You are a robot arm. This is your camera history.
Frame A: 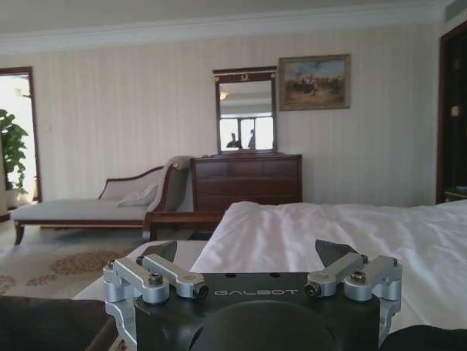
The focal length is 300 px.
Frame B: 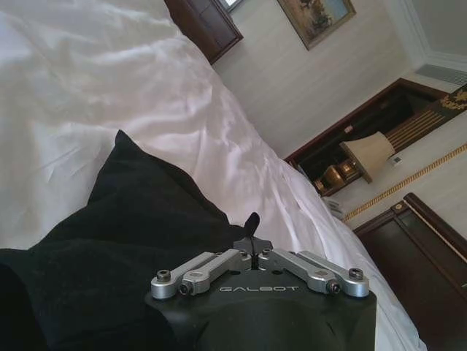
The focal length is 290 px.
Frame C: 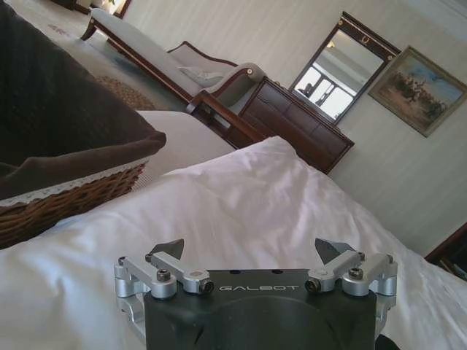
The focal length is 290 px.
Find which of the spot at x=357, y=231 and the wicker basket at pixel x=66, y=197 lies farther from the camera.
spot at x=357, y=231
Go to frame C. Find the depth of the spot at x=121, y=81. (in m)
2.74
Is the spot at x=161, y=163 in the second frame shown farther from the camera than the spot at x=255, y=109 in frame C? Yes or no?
no
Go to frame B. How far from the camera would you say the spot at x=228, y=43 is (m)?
2.69
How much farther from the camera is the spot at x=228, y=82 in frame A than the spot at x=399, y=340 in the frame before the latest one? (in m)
2.70
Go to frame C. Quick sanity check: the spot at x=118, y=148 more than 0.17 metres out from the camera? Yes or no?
yes
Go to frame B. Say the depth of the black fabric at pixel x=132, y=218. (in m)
0.25
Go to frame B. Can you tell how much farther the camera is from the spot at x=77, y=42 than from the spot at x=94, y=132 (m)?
0.09
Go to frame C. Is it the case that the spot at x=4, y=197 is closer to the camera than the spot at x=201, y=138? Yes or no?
yes
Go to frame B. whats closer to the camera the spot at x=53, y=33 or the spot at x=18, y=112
spot at x=18, y=112
